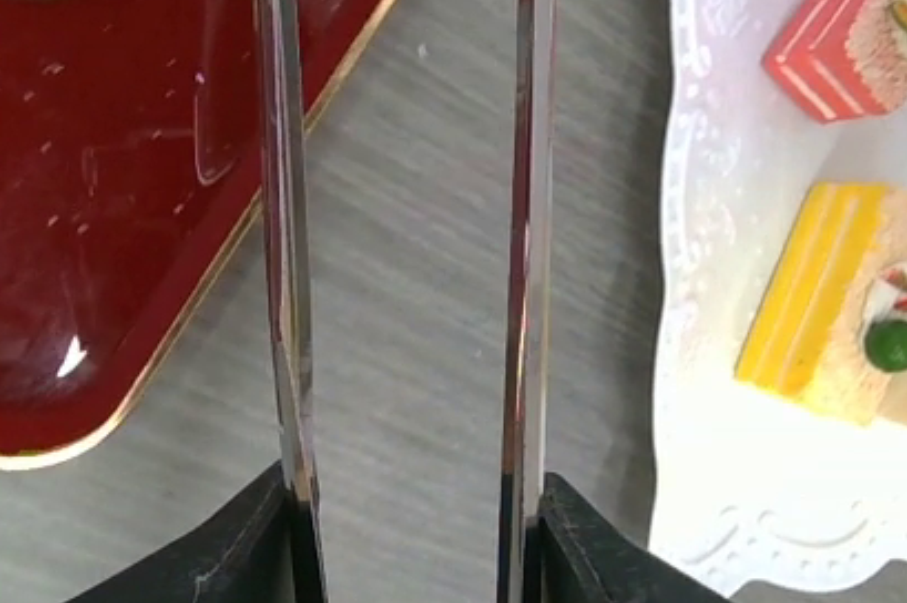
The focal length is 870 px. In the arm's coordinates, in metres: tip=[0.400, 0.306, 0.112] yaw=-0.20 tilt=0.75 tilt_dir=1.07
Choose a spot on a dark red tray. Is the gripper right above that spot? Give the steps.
Dark red tray: at (1, 43)
Spot straight below the gripper: (332, 395)
Offset right in the picture ≈ -0.076 m
Offset up in the picture ≈ 0.086 m
Picture right, in the arm's axes = (cos(yaw), sin(yaw)) = (cos(-0.20), sin(-0.20)) = (0.980, -0.199)
Picture up, in the arm's axes = (-sin(yaw), cos(yaw)) = (0.199, 0.980)
Move = offset right × picture right + offset up × picture up = -0.076 × (0.980, -0.199) + 0.086 × (0.199, 0.980) = (-0.057, 0.099) m
Target = tip + move = (0.400, 0.306) + (-0.057, 0.099) = (0.343, 0.405) m
Distance to move = √((-0.057)² + 0.099²) = 0.114 m
Lined up (within 0.02 m)? 0.114 ≥ 0.02, so no
